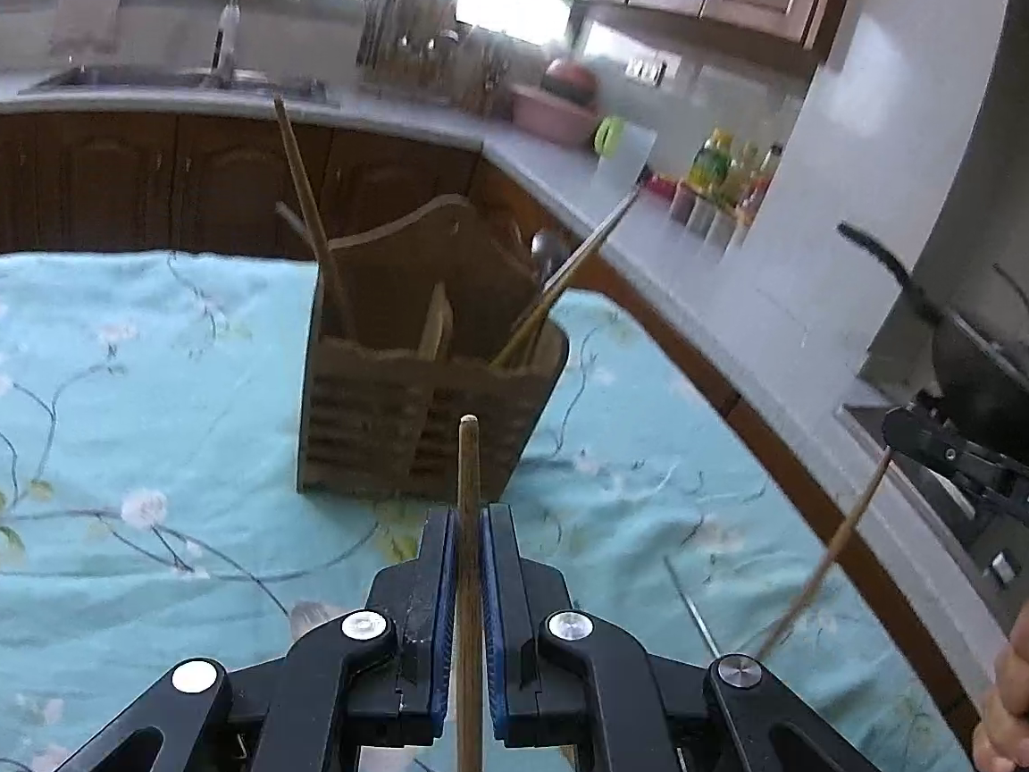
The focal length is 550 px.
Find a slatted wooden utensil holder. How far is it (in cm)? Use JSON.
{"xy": [381, 408], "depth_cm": 31.3}
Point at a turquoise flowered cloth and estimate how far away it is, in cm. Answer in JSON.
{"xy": [84, 513], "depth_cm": 26.8}
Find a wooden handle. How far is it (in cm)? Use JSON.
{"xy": [337, 279], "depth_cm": 29.2}
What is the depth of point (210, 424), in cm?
36.1
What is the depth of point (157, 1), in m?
1.154
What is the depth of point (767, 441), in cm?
54.7
